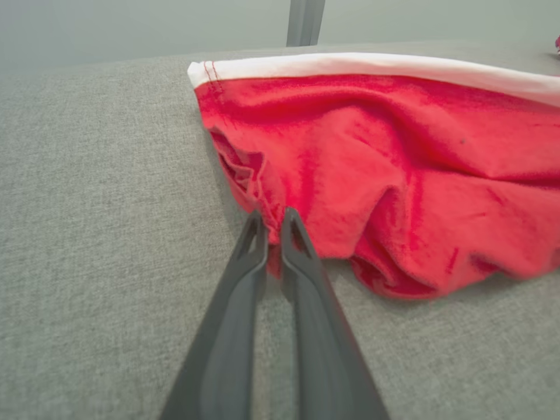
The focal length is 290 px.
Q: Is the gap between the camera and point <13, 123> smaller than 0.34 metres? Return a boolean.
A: true
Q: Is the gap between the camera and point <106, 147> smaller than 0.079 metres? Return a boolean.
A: false
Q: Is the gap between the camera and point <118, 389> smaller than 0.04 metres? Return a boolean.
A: false
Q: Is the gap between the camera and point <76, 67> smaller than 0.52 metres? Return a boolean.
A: true
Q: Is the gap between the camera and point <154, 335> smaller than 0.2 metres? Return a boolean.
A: true
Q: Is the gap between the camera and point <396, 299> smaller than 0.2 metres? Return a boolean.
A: true
